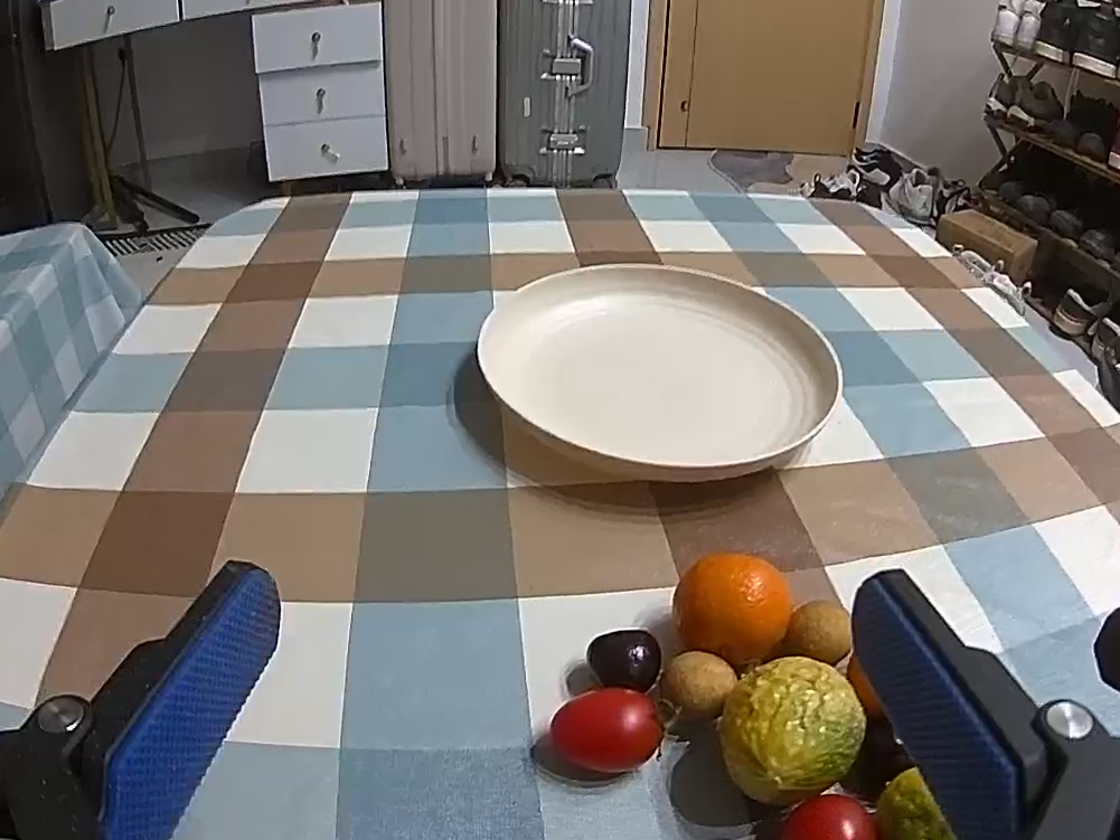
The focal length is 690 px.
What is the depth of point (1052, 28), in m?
1.413
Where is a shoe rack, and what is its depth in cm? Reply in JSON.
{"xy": [1109, 95], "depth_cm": 139.5}
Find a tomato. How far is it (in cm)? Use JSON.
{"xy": [605, 729], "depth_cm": 21.9}
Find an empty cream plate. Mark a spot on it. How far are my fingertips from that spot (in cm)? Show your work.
Where the fingertips would meet: at (563, 549), depth ≈ 13.1 cm
Empty cream plate: at (658, 369), depth ≈ 45.4 cm
Ahead = object depth − fingertip depth = 45.4 − 13.1 = 32.3 cm
Right of the fingertips ≈ 6.2 cm
Down from the fingertips ≈ -3.5 cm
Distance = √(ahead² + right² + down²) = √(32.3² + 6.2² + (-3.5)²) = 33.1 cm
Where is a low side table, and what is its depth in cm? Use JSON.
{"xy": [24, 308], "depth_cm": 73.4}
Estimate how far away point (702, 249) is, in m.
0.636
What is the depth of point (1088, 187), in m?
1.597
